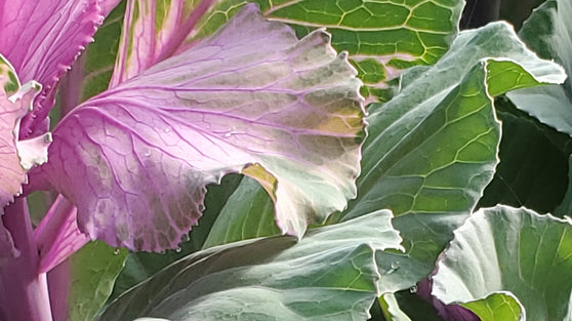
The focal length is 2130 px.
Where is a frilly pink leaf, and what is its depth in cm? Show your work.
Pixel: (212, 134)
Opposite edges: (46, 183), (356, 92)
Span in the image = √((356 - 46)² + (183 - 92)²) = 323 px
Physical span ≈ 8.8 cm
Distance from the camera = focal length · physical span / span in the image = 2130 · 8.8 / 323 = 58.0 cm
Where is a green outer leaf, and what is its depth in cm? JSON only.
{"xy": [185, 309], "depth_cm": 58.4}
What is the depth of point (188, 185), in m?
0.56
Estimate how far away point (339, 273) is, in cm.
56.2
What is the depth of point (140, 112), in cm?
58.6
